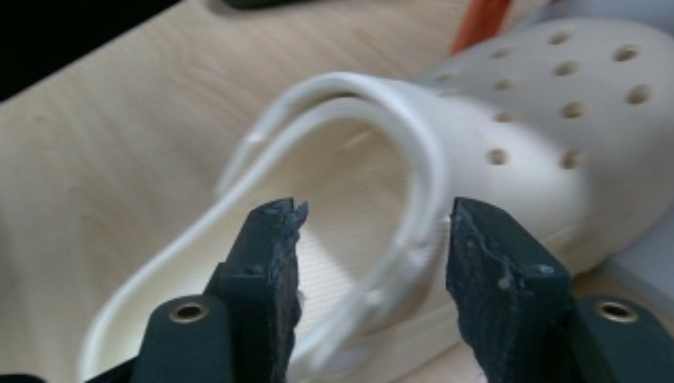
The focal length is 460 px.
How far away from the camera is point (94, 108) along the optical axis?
347 mm

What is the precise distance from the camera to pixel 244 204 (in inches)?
7.71

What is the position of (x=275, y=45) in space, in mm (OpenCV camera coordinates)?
(-46, -109, 348)

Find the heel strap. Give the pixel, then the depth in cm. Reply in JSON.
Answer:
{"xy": [427, 176], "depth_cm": 13.1}

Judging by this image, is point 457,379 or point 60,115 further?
point 60,115

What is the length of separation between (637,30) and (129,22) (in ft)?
1.339

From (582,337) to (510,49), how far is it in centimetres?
16.2

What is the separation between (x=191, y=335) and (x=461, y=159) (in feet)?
0.345

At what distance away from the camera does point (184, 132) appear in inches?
12.19

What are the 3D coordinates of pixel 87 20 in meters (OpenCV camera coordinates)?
(-0.226, -0.155, 0.420)

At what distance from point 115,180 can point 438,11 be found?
9.86 inches

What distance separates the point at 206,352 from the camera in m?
0.060

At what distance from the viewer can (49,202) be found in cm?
29.7

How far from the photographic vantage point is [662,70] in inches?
6.84

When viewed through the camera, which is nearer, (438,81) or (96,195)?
(438,81)

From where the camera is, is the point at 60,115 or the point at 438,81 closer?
the point at 438,81

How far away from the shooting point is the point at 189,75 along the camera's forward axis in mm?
348

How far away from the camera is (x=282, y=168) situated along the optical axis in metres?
0.186
